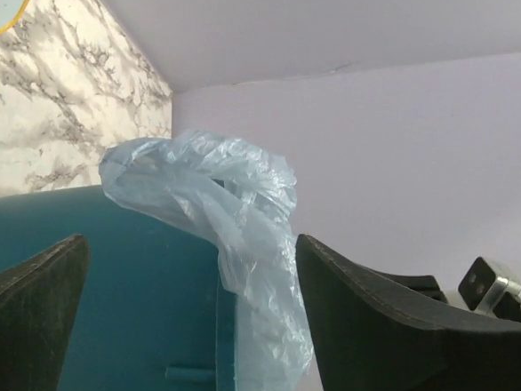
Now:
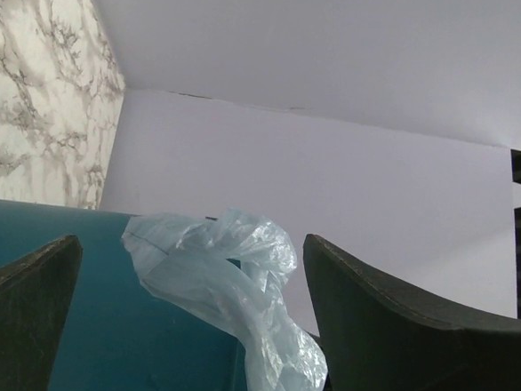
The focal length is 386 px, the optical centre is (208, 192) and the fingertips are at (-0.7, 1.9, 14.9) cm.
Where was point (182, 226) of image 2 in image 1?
[141, 143]
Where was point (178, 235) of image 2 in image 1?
[136, 150]
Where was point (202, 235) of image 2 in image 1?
[162, 150]
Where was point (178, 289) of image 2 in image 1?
[144, 198]
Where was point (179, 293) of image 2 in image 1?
[146, 202]
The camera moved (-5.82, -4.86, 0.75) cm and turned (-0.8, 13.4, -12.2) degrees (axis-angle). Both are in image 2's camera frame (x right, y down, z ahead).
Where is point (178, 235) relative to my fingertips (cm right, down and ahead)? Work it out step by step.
In image 1: (136, 150)
Lens distortion: small
Without the rotation = (136, 150) rotated by (0.8, -13.4, 12.2) degrees = (49, 116)
Shift in x = 49 - 178 = -129 px
Pixels from centre = 49 - 208 = -159 px
Depth = (focal length · move right - pixels from centre · move ahead) / shift = (386 · (-5.82) - (-159) · 0.75) / (-129) = (-2246.52 - (-119.25)) / (-129) = -2127.27 / (-129) = 16.5 cm
Right of the camera = (x - centre x) · depth / focal length = (178 - 208) · 16.5 / 386 = -1.3 cm
Down from the camera = (y - centre y) · depth / focal length = (235 - 192) · 16.5 / 386 = 1.8 cm
Offset = (right, down, depth) - fingertips = (-1.3, 1.8, 16.5) - (-0.7, 1.9, 14.9) = (-0.6, -0.1, 1.6) cm
If I closed now, would that point be between the fingertips? maybe
